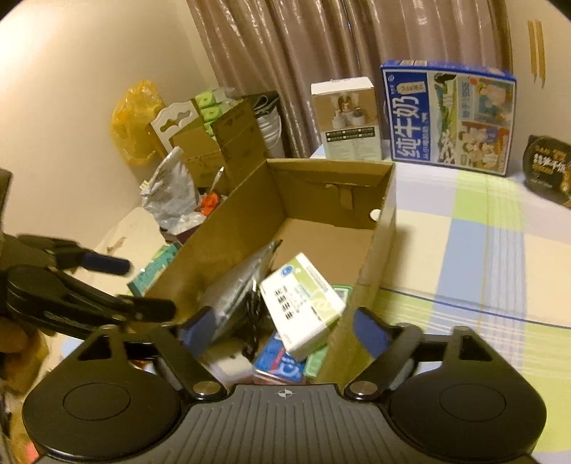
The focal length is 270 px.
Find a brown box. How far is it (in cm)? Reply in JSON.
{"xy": [238, 149], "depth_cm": 116.3}
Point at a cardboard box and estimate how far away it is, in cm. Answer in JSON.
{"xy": [343, 104], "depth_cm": 47.1}
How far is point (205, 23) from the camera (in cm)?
125.3
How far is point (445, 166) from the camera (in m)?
0.479
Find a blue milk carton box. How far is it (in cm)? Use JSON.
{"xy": [450, 113], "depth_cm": 39.1}
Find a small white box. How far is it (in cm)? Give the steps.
Pixel: (304, 306)
Endpoints: (275, 326), (330, 285)
Size in the image = √((330 - 275)² + (326 - 285)²) = 69 px
Actual size ≈ 7.0 cm
Depth = focal length · actual size / size in the image = 270 · 7.0 / 69 = 27.4 cm
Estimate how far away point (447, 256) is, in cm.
33.8
